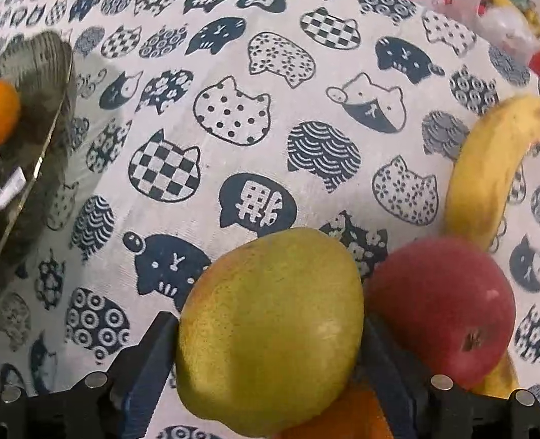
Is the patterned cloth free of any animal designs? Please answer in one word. No
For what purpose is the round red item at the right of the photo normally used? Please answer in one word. Eating
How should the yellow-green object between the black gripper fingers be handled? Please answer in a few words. Grip gently to avoid bruising.
is the point at <296, 166> closer than 30 centimetres to the camera
Answer yes or no. Yes
